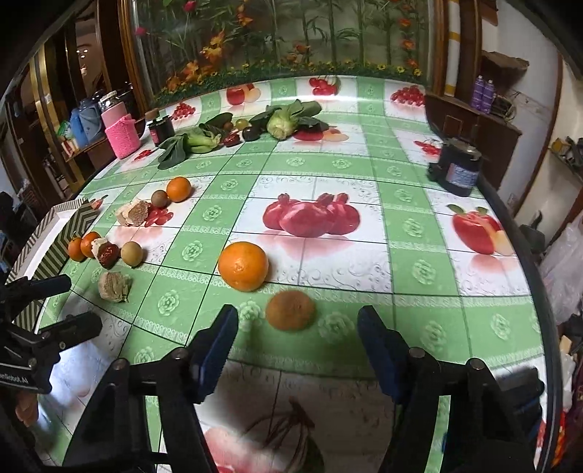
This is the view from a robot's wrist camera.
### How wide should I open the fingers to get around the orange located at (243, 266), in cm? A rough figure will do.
Approx. 3 centimeters

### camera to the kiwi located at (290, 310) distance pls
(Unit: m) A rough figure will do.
Approx. 0.13 meters

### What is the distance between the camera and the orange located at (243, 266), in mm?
Approx. 137 millimeters

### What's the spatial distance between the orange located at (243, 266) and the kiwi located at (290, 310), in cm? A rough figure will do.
Approx. 4 centimeters

